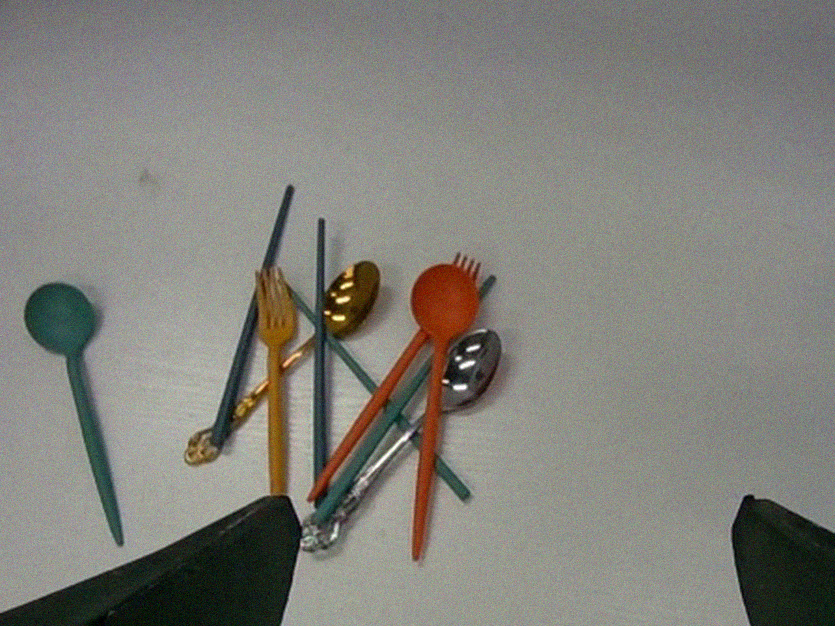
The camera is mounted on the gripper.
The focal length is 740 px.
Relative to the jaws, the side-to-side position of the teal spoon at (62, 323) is 285 millimetres left.
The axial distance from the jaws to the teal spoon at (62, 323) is 260 millimetres.
